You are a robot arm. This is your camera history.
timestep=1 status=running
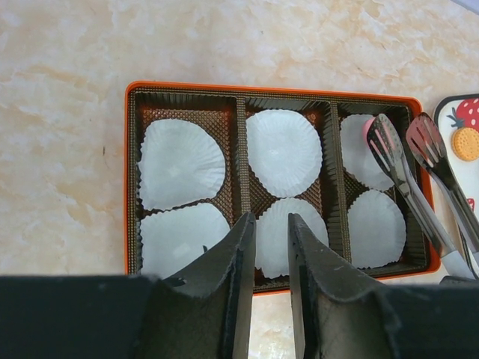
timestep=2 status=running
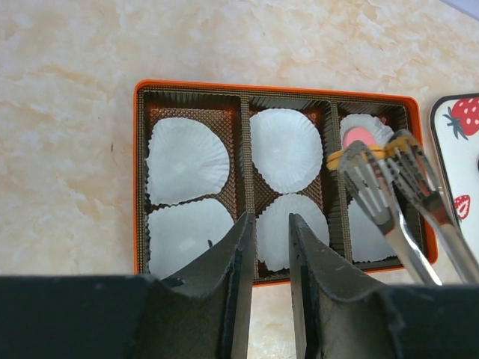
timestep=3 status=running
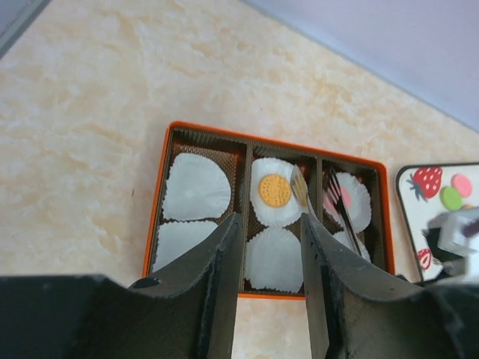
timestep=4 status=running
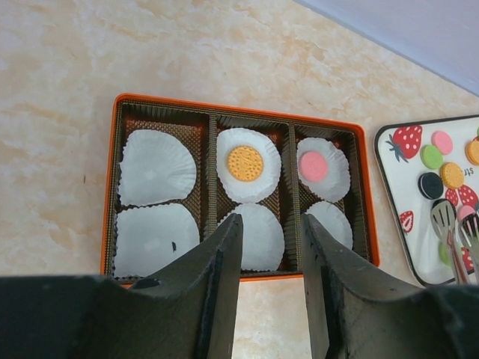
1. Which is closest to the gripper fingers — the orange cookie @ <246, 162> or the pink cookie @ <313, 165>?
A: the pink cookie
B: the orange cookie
B: the orange cookie
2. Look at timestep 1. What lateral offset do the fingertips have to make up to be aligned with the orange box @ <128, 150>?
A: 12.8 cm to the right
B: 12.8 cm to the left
B: 12.8 cm to the left
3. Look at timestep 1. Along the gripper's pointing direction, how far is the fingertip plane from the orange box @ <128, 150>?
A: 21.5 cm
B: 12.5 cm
B: 12.5 cm
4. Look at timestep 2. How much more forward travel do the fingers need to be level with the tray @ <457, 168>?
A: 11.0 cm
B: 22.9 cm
B: 22.9 cm
